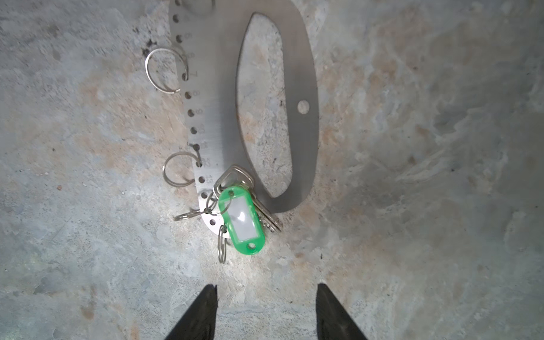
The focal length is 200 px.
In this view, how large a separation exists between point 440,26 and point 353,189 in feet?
0.325

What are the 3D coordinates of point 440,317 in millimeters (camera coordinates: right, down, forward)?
(123, 101, 148)

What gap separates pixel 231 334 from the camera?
0.149 meters

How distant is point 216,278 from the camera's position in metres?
0.143

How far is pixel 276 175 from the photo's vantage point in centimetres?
13.5

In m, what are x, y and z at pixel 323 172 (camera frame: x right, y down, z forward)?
(0.033, 0.003, 0.135)

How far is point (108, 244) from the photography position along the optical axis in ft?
0.458

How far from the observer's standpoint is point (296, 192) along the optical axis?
0.136 metres

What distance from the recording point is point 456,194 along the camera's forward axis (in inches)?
5.39

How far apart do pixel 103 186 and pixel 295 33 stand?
158 millimetres

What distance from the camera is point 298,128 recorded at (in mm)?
131

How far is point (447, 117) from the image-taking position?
131 millimetres

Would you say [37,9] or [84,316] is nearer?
[37,9]

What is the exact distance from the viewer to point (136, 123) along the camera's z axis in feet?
0.426

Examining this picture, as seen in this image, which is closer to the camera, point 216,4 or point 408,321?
point 216,4

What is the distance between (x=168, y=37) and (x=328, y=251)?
0.167m

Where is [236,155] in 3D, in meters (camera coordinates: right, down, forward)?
(-0.024, -0.008, 0.131)

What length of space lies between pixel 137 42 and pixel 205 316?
0.486ft

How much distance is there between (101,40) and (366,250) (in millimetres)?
216

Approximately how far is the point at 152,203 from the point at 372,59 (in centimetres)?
16.7
